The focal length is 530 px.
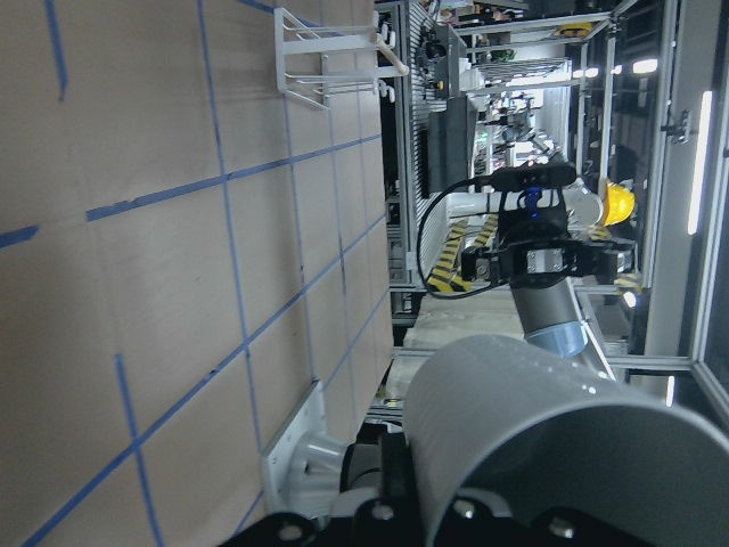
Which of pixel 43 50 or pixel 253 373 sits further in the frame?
pixel 253 373

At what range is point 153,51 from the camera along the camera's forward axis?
569 millimetres

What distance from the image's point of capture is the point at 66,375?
1.507 ft

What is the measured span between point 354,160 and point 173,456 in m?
0.899

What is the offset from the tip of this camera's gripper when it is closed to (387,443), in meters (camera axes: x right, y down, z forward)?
(-0.007, -0.010, -0.011)

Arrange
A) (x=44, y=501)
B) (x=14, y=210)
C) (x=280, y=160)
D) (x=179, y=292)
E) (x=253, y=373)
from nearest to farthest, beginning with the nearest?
(x=14, y=210)
(x=44, y=501)
(x=179, y=292)
(x=253, y=373)
(x=280, y=160)

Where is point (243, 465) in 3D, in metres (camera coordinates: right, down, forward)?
(-0.183, 0.278, 0.775)

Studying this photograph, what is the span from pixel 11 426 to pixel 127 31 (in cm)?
38.4

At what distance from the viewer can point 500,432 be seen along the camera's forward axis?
4.34 inches

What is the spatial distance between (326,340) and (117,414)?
0.629 m

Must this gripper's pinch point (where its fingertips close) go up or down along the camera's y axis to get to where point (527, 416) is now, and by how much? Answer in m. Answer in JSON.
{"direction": "up", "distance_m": 0.028}

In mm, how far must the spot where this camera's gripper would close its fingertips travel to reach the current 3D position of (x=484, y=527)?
55

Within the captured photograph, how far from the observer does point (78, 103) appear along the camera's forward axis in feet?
1.543

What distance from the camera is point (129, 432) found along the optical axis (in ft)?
1.762

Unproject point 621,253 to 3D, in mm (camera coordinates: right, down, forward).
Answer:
(217, -19, 452)

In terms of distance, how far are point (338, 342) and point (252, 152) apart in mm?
555

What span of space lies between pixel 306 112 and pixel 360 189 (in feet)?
1.306

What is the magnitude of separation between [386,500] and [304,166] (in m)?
0.930

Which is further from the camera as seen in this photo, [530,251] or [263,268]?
[263,268]

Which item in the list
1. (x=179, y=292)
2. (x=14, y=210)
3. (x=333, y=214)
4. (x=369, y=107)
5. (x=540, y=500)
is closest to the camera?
(x=540, y=500)

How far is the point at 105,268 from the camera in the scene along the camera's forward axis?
19.84 inches

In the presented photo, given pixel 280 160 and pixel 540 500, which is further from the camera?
pixel 280 160

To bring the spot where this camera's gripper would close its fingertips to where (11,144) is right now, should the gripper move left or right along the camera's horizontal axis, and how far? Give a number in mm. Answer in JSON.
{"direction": "left", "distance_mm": 288}

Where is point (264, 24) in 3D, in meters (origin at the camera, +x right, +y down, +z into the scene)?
(-0.161, -0.393, 0.826)

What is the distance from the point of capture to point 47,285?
1.441 ft

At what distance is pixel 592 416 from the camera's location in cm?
16.9

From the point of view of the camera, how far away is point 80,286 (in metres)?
0.475
